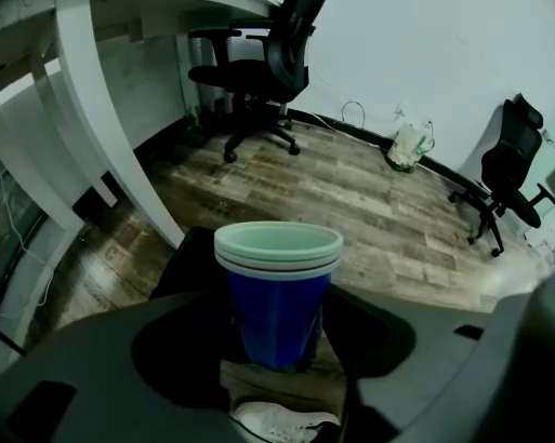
camera proximity the spot at pixel column 153, row 264 vs the spot at pixel column 137, row 138 - The spot at pixel column 153, row 264.
the spot at pixel column 133, row 225 depth from viewpoint - 57.7 centimeters.
distance between the spot at pixel column 390, row 79 and the spot at pixel column 133, row 225 - 173.2 centimeters.
distance from camera to the spot at pixel column 390, row 79 - 76.2 centimeters.
